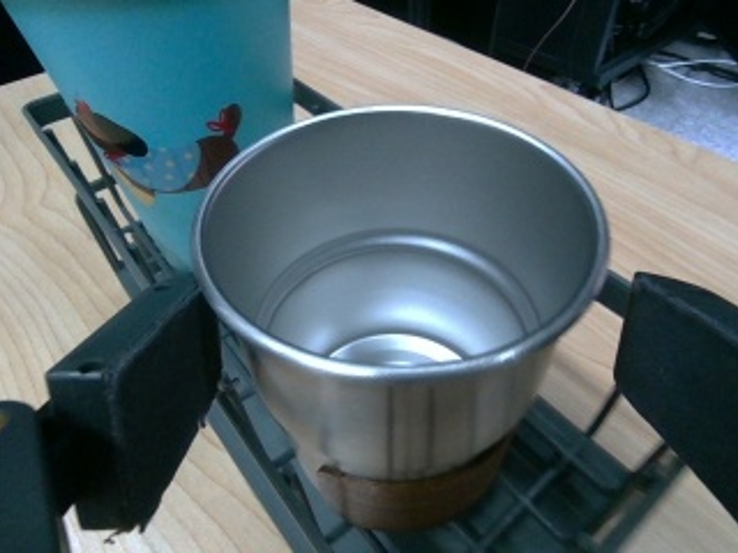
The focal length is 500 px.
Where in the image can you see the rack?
[98, 197]

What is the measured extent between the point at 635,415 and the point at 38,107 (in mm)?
264

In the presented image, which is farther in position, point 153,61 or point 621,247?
point 621,247

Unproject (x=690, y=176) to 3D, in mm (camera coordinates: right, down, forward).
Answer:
(200, -62, 309)

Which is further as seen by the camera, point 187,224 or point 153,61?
point 187,224

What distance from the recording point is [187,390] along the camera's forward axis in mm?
79

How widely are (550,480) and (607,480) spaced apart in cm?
1.6

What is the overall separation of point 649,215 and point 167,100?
0.26 metres

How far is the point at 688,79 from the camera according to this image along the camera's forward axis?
162.3cm

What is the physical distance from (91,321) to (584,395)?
9.23 inches

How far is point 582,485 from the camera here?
5.95 inches

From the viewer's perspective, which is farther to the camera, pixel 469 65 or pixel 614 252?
pixel 469 65

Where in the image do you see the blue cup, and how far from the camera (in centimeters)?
[162,104], 13.5 centimeters

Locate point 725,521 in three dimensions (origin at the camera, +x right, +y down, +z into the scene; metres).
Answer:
(0.126, 0.087, 0.176)

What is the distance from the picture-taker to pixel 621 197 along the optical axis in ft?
0.98

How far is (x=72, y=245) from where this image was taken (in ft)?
0.95

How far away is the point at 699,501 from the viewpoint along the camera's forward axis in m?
0.18

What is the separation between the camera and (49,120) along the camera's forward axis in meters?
0.19

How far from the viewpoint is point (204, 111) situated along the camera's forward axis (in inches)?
5.52
